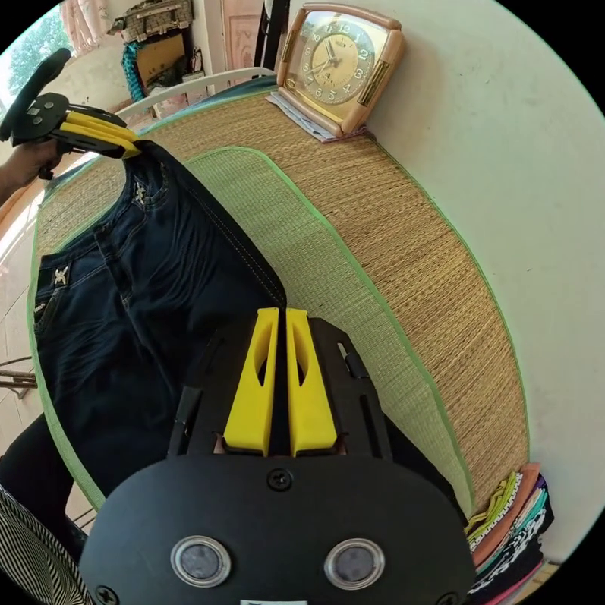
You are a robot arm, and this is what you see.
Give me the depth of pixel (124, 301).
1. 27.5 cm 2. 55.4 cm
1
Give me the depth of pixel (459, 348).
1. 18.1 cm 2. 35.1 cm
2
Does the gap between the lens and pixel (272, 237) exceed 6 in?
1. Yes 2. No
1
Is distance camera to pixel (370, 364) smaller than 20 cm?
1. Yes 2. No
2
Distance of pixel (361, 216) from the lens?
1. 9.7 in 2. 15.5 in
2
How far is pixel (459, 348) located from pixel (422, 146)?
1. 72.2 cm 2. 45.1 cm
2
